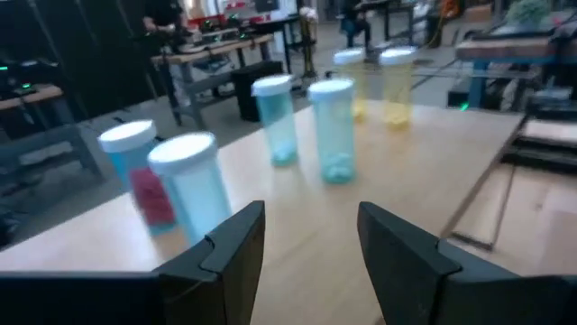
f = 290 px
[request] If the cap at (131, 134) were turned to face the blue bottle at (331, 93), would it be facing to the right or left in the photo?
[reply] right
[request] If the blue bottle at (331, 93) were mistakenly moved to exactly where the cap at (131, 134) is, would it shift to the left or right?
[reply] left
